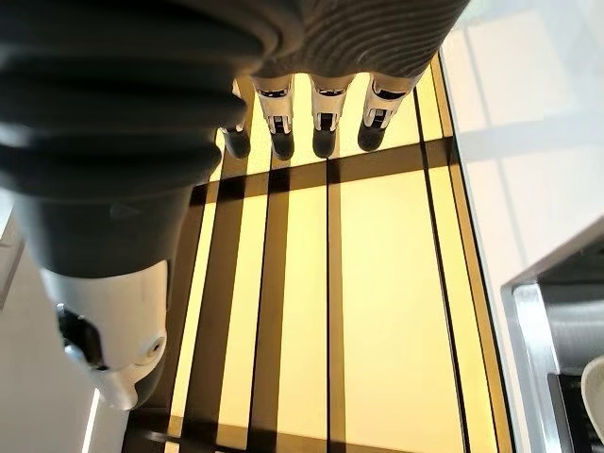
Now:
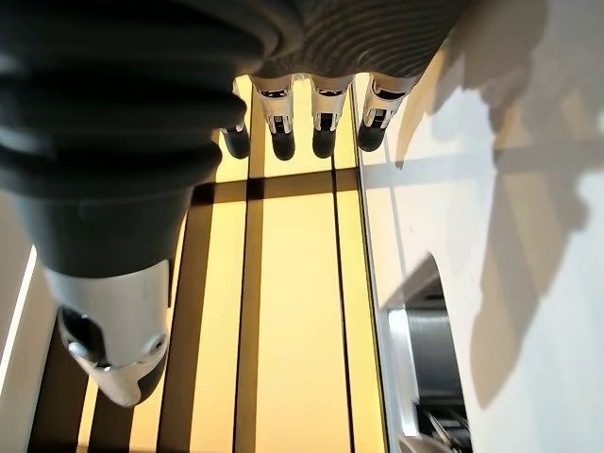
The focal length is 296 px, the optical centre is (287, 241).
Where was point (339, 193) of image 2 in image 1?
[431, 170]
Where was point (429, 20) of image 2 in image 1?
on the gripper
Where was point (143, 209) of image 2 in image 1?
on the gripper
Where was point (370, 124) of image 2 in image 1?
on the gripper
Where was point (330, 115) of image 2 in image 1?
on the gripper
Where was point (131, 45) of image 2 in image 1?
on the gripper
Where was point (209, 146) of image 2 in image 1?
on the gripper
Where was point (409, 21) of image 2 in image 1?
on the gripper
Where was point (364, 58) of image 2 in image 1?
on the gripper
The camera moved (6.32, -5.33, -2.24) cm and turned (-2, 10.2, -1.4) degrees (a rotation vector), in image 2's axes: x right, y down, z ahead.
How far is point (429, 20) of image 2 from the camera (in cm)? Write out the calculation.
Same point in image 1: it moves with the camera, so can't triangulate
Estimated depth ≈ 7.3 cm
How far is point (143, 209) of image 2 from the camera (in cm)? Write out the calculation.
Same point in image 1: it moves with the camera, so can't triangulate
Estimated depth ≈ 5.3 cm
